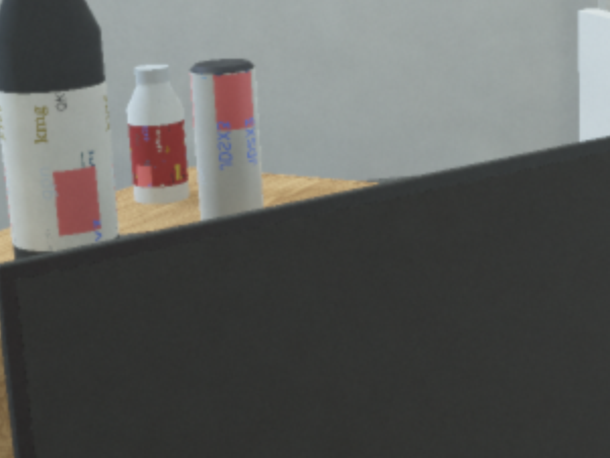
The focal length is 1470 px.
[request] More than 2 m between the camera and the can at (225, 136)?
[reply] Nope
[request] In three-dimensional space, how far apart are point (359, 345) and point (426, 217)?
[reply] 0.09 m
[request] Tell me the distance from the viewpoint to point (298, 335).
[reply] 0.89 m
[request] How far off is point (256, 422) from whoever took this picture?
[reply] 0.88 m
[request] In this picture, how far from the camera is the bottle at (157, 138)?
[reply] 1.30 m
[request] Which is nearer to us in this shot, point (41, 311) or point (574, 440)?
[reply] Point (41, 311)
[request] please estimate depth for point (359, 345)
[reply] 0.91 m
